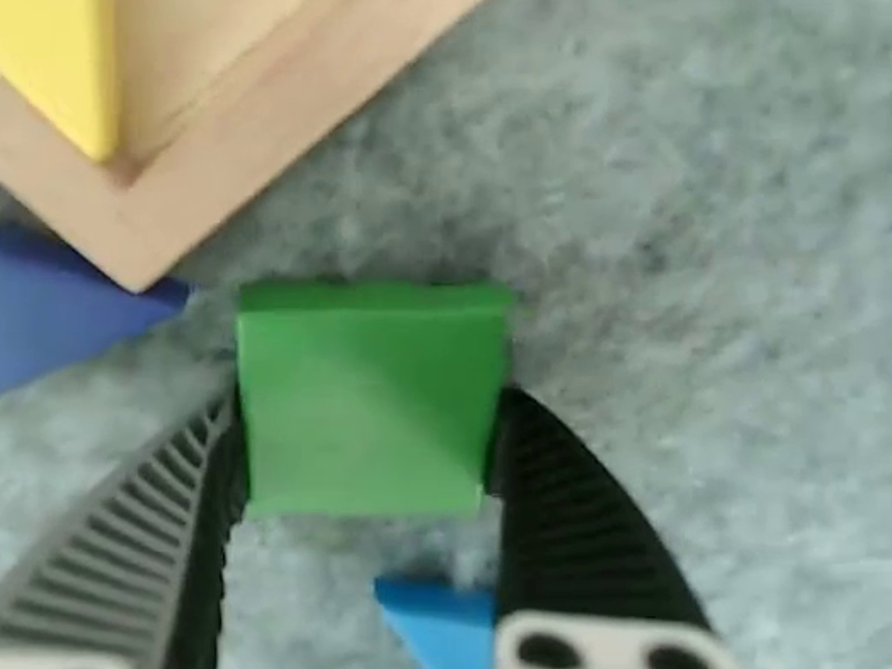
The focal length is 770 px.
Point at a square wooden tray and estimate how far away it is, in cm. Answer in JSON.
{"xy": [271, 11], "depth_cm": 8.7}
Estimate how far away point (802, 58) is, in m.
0.10
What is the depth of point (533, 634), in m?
0.07
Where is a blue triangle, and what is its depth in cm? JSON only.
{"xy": [445, 627], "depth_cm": 13.2}
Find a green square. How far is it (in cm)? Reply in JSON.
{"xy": [368, 382], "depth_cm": 10.7}
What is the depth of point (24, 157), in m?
0.09
